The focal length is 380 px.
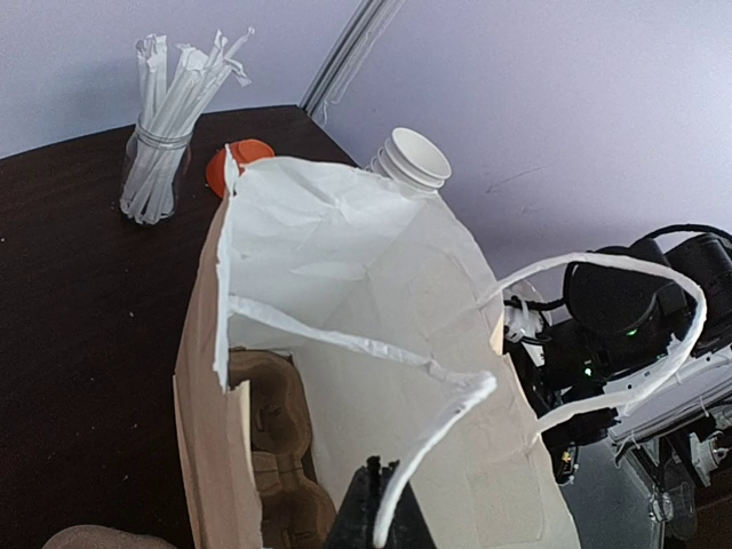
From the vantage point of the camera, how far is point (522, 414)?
0.154m

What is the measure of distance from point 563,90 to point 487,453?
0.602m

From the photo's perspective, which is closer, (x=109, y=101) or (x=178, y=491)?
(x=178, y=491)

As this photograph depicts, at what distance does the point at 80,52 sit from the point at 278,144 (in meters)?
0.369

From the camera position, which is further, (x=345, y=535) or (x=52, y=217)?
(x=52, y=217)

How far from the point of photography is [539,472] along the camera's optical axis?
14.1 centimetres

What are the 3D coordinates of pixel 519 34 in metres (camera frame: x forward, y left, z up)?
(0.526, -0.242, 0.424)

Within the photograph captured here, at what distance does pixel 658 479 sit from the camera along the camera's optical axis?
726mm

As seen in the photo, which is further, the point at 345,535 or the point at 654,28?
the point at 654,28

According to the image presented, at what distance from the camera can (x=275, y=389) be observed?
0.309 metres

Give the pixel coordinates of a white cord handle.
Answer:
[693, 318]

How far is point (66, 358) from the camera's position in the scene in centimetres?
26.7

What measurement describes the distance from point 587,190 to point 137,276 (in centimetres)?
66.6

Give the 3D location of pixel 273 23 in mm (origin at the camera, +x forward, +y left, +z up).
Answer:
(519, 170, 433)

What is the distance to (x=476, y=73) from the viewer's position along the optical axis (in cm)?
59.5

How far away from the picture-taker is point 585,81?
1.654 ft

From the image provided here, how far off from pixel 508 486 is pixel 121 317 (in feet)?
1.180

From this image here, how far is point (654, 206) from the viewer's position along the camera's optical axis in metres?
0.518
